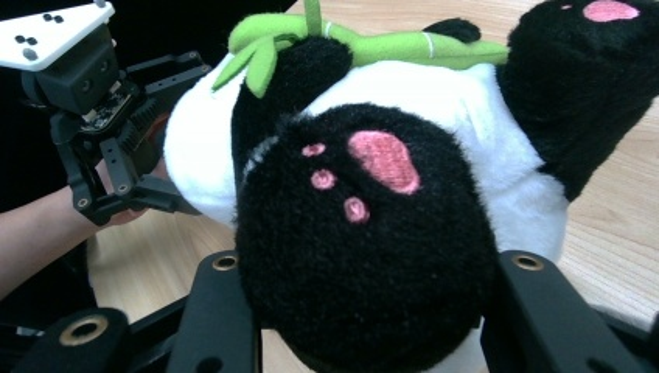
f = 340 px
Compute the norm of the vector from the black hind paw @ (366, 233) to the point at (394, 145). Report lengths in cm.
About 1.8 cm.
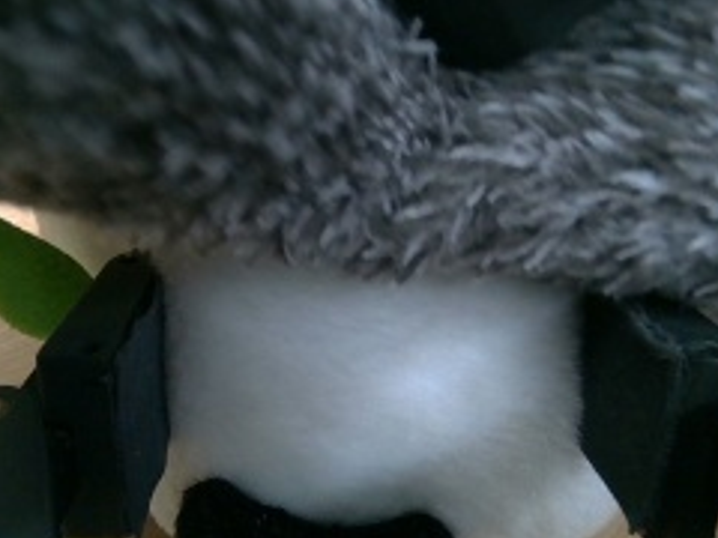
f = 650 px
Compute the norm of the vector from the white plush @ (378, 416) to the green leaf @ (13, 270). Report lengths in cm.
About 7.0 cm.
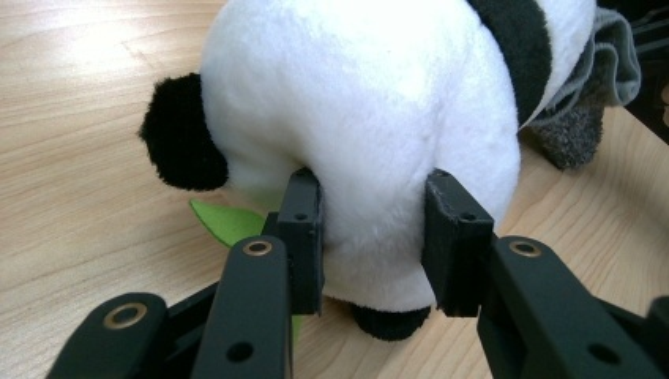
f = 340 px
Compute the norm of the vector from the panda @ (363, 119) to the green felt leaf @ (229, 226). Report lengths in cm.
About 7.5 cm.
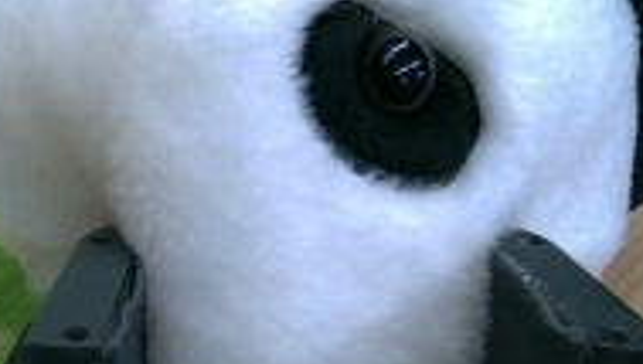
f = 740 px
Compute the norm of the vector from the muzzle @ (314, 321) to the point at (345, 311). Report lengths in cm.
About 0.4 cm.
